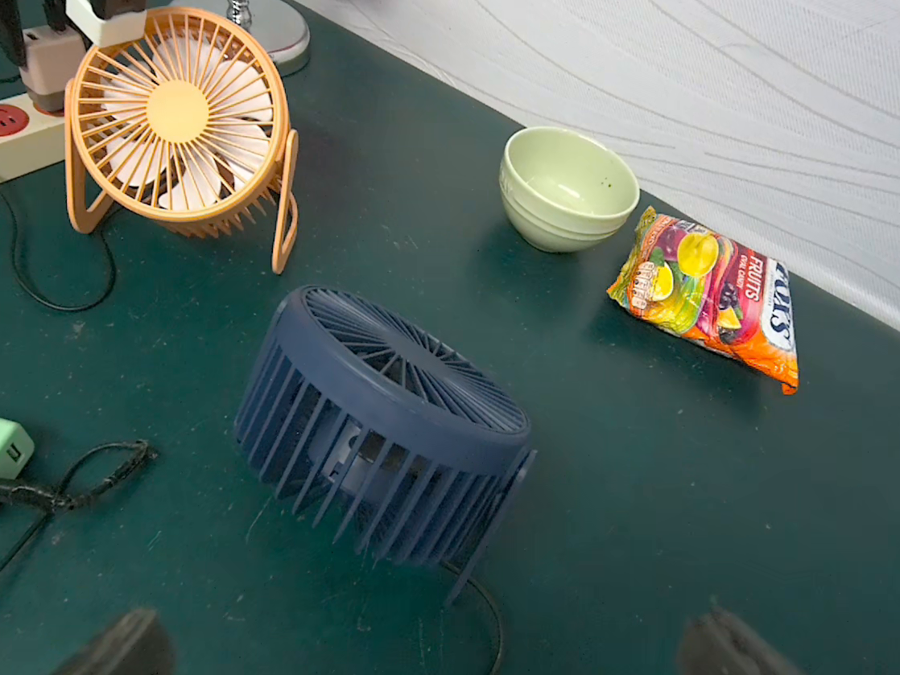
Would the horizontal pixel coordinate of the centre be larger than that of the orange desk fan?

Yes

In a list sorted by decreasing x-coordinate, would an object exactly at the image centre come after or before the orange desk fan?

Before

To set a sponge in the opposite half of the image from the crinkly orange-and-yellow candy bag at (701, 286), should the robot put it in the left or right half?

Left

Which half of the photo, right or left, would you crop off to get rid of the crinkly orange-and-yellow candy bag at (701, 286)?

Right

